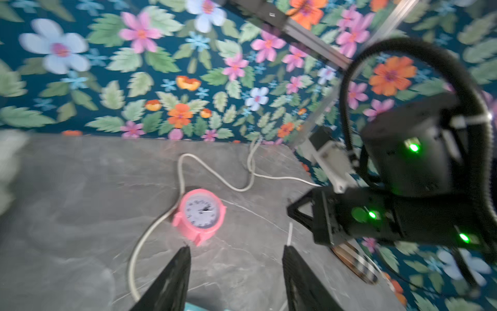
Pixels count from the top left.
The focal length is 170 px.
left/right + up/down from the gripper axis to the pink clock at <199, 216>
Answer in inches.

Left by 3.5in, down by 7.7in.

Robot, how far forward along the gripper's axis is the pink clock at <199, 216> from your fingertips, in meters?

0.223m.

